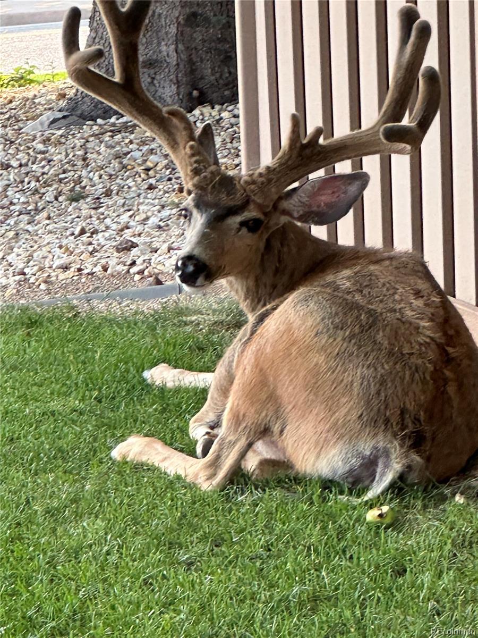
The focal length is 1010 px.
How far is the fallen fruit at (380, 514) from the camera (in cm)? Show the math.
Edges: (365, 515), (394, 515)
Actual span ≈ 11.1 cm
Span in pixels = 394 - 365 = 29 px
Depth = focal length × actual span / span in pixels = 1010 × 11.1 / 29 = 386.6 cm
